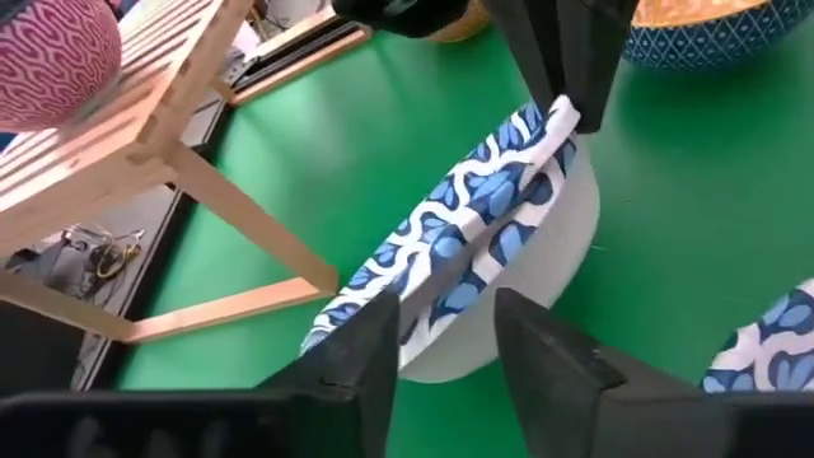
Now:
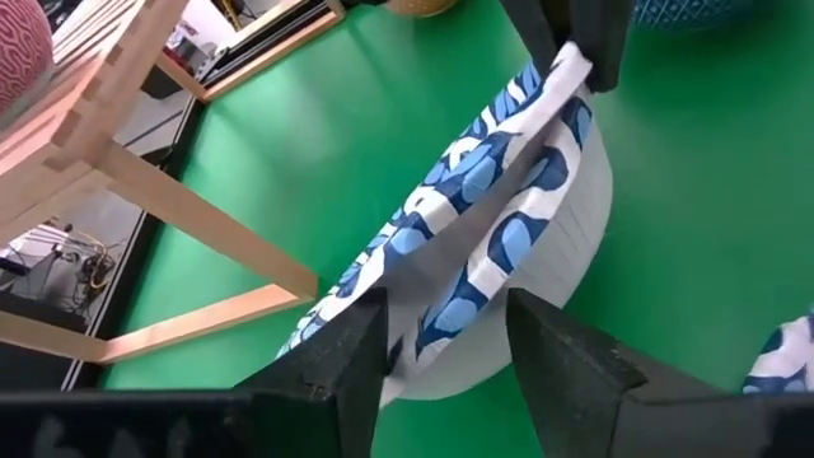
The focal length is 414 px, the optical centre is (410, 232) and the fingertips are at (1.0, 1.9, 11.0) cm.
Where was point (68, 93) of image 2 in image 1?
[143, 98]
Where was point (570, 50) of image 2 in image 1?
[564, 100]
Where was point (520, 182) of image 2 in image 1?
[521, 199]
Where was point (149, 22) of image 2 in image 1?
[211, 39]
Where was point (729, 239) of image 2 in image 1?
[703, 255]
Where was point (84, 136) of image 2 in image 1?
[160, 136]
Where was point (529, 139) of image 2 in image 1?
[537, 169]
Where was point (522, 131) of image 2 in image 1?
[532, 162]
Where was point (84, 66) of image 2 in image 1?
[155, 75]
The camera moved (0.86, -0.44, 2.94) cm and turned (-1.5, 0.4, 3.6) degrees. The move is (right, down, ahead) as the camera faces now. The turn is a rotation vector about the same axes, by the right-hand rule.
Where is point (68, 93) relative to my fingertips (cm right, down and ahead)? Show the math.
Match in image 1: (143, 98)
Lens distortion: small
With the camera's turn undone = (143, 98) rotated by (1.5, -0.4, -3.6) degrees = (128, 103)
Parallax in x = 128 - 68 = 60 px
Pixels from centre = 128 - 410 = -282 px
Depth = (focal length * move right - pixels from centre * move ahead) / parallax = (414 * 0.86 - (-282) * 2.94) / 60 = (356.04 - (-829.08)) / 60 = 1185.12 / 60 = 19.8 cm
Right of the camera ≈ -16.7 cm
Down from the camera ≈ -6.7 cm
From the fingertips = (right, down, depth) - fingertips = (-16.7, -6.7, 19.8) - (1.0, 1.9, 11.0) = (-17.7, -8.6, 8.8) cm
Between the fingers? no
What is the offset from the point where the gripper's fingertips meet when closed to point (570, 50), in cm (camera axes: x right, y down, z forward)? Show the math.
Match in image 1: (564, 100)
Lens distortion: small, but the point shifts too little to triangulate reliably
Depth by eye ≈ 9.9 cm
Right of the camera = (x - centre x) * depth / focal length = (570 - 410) * 9.9 / 414 = 3.8 cm
Down from the camera = (y - centre y) * depth / focal length = (50 - 232) * 9.9 / 414 = -4.4 cm
From the fingertips = (right, down, depth) - fingertips = (3.8, -4.4, 9.9) - (1.0, 1.9, 11.0) = (2.8, -6.3, -1.1) cm
Between the fingers? no
